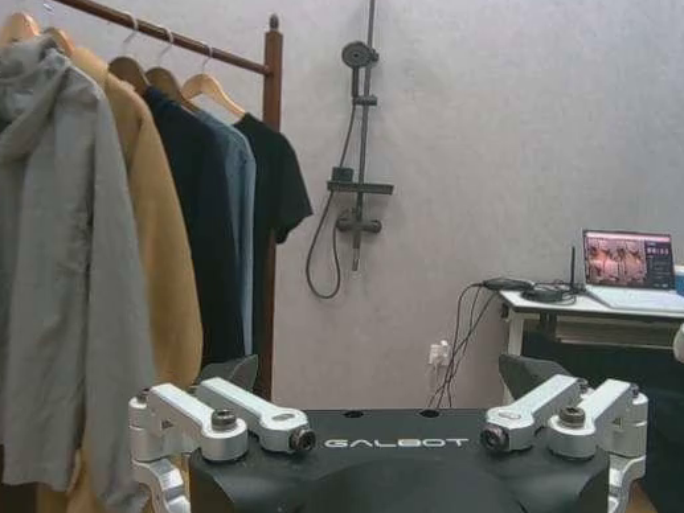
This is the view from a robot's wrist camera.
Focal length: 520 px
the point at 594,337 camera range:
176.1 centimeters.
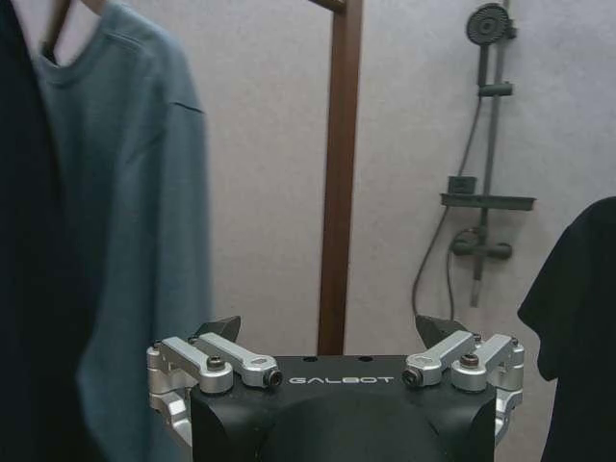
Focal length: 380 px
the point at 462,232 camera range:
129.6 centimeters.
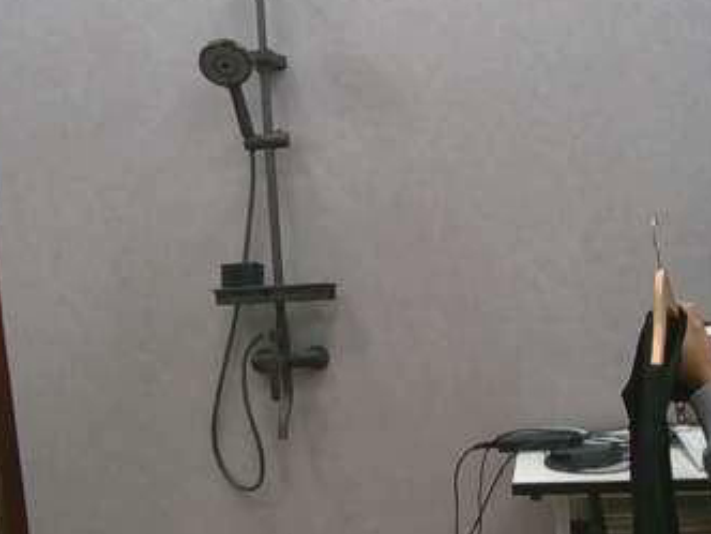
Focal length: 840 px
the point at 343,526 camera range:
205.7 centimeters.
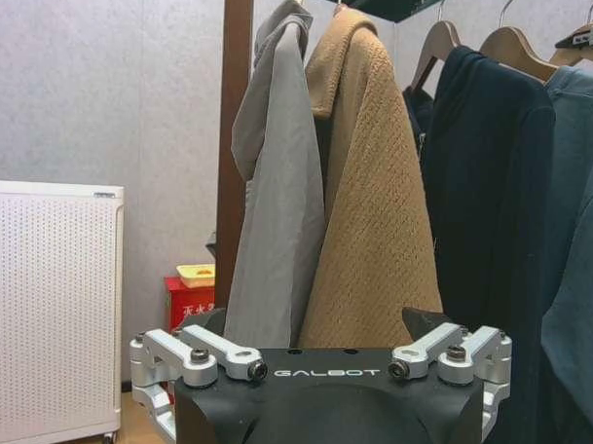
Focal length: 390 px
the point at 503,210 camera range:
40.4 centimeters.
